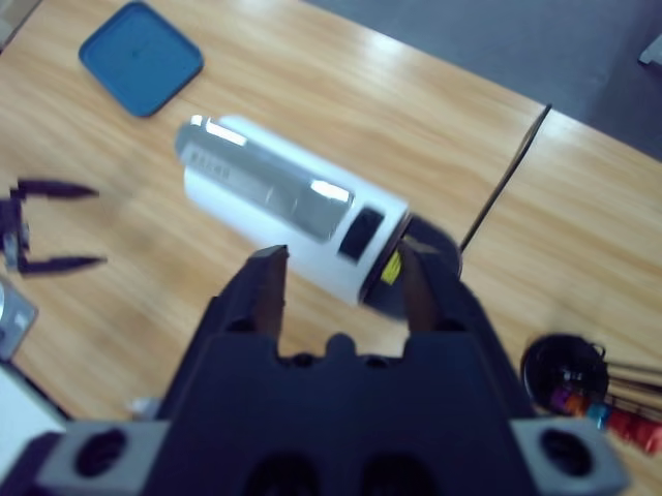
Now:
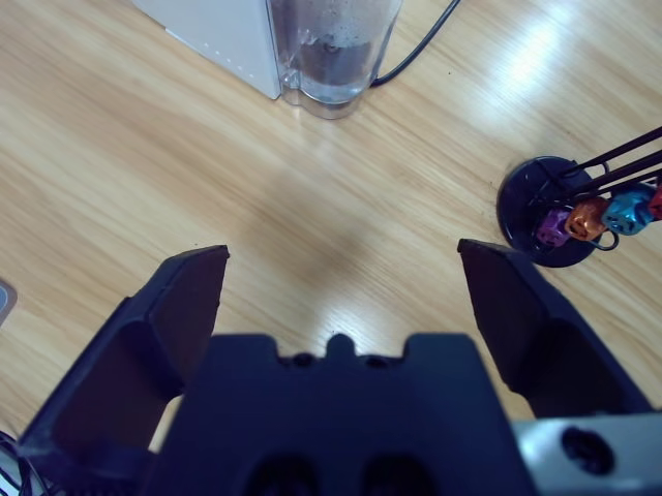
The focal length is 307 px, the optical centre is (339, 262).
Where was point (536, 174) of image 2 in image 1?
[548, 349]
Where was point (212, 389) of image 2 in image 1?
on the gripper
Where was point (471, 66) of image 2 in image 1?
[492, 268]
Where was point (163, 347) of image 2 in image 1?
on the gripper
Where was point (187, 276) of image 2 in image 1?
on the gripper
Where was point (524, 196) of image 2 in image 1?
[540, 367]
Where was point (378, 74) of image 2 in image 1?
hidden
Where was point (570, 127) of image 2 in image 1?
[576, 306]
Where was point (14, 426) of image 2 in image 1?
out of view
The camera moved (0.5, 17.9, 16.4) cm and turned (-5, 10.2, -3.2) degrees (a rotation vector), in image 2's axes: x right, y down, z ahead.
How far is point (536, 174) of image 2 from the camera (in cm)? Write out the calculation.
Match in image 1: (548, 349)
Lens distortion: small
With the camera's turn undone = (548, 349) rotated by (5, -10.2, 3.2) degrees = (469, 323)
Parallax in y = 323 − 174 = 149 px
Pixels from centre = 323 − 262 = 61 px
Depth = (focal length × move down − pixels from centre × move ahead) / parallax = (307 × 17.9 − 61 × 16.4) / 149 = (5495.3 − 1000.4) / 149 = 4494.9 / 149 = 30.2 cm
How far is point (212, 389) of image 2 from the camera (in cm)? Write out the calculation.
Match in image 1: it moves with the camera, so can't triangulate
Estimated depth ≈ 4.7 cm
